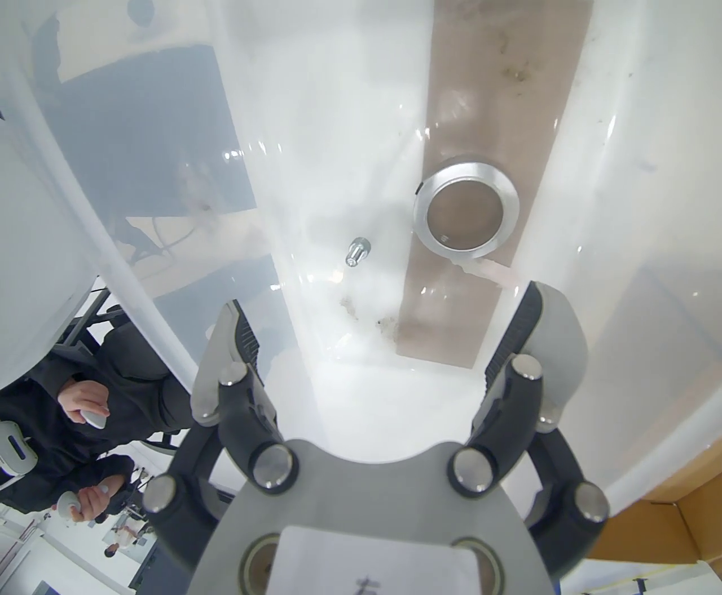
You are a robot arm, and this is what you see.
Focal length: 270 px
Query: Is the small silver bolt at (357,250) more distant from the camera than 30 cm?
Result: No
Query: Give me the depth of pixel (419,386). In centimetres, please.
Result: 24.7 cm
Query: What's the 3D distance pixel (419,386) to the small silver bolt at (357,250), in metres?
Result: 0.151 m
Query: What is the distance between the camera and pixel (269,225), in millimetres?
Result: 174 mm
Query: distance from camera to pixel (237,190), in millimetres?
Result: 148 mm
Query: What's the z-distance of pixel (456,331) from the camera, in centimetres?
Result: 19.8 cm
